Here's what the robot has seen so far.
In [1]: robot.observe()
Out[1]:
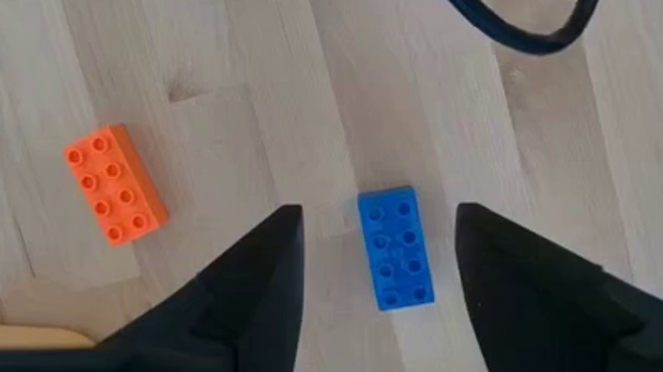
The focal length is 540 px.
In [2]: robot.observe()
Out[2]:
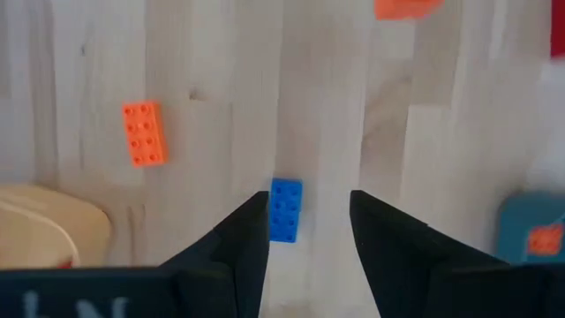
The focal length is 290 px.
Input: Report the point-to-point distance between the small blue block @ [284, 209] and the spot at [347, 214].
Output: 7.6 cm
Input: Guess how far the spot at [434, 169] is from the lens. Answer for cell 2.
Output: 31.9 cm
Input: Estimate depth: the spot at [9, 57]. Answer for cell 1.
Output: 31.5 cm
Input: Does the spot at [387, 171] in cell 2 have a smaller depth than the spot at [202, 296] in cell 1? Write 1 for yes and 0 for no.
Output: 0
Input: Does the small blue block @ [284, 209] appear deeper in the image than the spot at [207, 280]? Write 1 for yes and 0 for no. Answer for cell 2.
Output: 1
